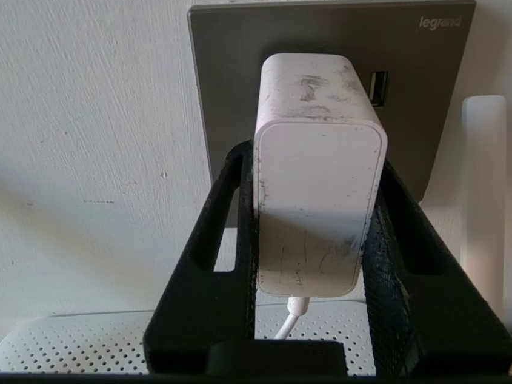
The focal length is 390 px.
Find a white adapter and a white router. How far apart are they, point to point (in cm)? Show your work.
White adapter: pixel (320, 183), depth ~ 9.5 cm
White router: pixel (63, 341), depth ~ 20.8 cm
Difference across the image ~ 15.0 cm
Depth difference = 20.8 - 9.5 = 11.3 cm
Total distance = sqrt(difference across the image**2 + depth difference**2) = sqrt(15.0**2 + 11.3**2) = 18.8 cm
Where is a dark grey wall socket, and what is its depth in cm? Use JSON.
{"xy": [245, 56], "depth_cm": 12.8}
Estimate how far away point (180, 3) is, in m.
0.13
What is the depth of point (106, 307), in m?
0.22
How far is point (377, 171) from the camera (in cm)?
9.3
